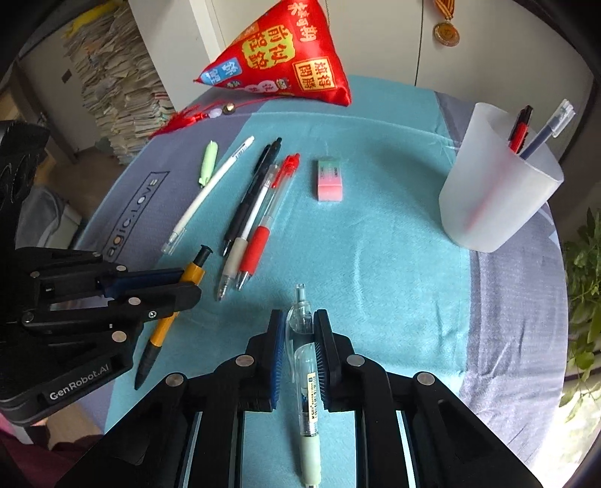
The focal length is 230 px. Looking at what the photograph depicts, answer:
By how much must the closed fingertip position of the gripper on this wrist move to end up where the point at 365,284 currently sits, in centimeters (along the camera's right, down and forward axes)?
(4.3, -1.8, 1.9)

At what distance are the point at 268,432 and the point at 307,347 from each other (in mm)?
65

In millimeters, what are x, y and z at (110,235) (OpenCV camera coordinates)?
(-217, -25, 202)

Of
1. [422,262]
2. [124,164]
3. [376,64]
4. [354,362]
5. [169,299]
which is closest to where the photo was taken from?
[354,362]

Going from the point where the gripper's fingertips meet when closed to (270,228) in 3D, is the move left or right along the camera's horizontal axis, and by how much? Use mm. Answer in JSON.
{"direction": "left", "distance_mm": 22}

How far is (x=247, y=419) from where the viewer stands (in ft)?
0.382

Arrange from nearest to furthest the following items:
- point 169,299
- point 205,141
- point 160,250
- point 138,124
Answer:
point 169,299 < point 160,250 < point 205,141 < point 138,124

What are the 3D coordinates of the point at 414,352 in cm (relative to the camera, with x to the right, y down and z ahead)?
(7.2, 5.9, 12.2)

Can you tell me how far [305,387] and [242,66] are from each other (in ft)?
1.087

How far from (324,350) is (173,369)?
12.1 cm

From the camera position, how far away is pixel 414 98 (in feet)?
0.839

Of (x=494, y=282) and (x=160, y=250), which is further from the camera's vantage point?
(x=160, y=250)

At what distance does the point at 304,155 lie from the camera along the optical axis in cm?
21.2

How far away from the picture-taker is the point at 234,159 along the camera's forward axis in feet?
0.713

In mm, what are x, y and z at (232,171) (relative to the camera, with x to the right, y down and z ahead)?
(-66, -85, 215)

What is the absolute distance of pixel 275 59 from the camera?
20.2cm

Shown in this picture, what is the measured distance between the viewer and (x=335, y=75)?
0.723ft

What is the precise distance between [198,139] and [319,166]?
179 millimetres

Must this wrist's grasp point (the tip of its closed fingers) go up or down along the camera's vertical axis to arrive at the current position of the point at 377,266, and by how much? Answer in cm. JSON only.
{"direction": "up", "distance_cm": 3.0}

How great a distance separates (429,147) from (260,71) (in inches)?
8.68

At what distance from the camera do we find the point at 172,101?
59.0 centimetres

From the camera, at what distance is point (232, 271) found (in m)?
0.159

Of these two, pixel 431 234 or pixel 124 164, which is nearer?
pixel 431 234

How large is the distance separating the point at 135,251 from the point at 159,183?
0.297 ft

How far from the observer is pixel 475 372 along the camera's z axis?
10.7 cm

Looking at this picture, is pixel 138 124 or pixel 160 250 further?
pixel 138 124

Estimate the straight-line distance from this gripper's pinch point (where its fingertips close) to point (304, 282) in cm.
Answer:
3.1
